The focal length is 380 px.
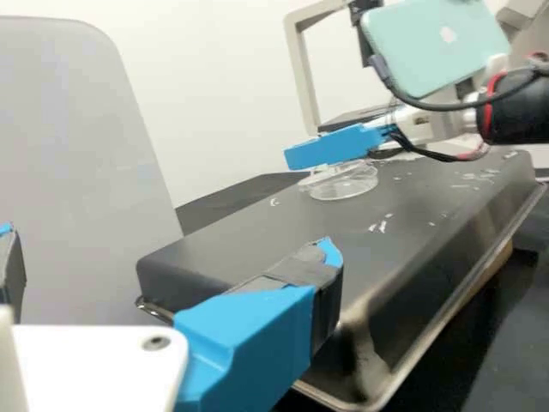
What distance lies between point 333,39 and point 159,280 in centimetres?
78.2

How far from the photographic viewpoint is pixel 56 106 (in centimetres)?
35.0

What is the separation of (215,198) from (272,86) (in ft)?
1.232

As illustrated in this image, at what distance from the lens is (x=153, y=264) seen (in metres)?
0.358

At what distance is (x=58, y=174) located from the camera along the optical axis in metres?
0.350

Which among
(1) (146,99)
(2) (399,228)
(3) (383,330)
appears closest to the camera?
(3) (383,330)

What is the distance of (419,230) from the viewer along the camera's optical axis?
0.286 meters

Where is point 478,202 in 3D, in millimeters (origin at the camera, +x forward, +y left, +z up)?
(321, -170, 4)

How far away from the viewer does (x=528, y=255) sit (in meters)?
0.420

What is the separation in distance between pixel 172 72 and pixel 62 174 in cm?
85.1

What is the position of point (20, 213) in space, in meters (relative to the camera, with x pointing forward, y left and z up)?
(0.326, 0.211, -0.005)

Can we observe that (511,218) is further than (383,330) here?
Yes

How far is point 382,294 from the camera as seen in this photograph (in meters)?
0.222

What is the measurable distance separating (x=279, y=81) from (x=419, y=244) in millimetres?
948

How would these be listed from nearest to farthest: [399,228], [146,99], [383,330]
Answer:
[383,330]
[399,228]
[146,99]

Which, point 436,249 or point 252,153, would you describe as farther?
point 252,153

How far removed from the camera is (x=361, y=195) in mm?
403

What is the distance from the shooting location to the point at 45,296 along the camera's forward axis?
0.339m

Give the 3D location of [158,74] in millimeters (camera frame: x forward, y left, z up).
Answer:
(1088, 321, 375)

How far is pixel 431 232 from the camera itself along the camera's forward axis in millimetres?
277

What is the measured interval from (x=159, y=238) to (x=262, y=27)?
0.865 metres

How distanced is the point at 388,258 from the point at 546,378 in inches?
5.60
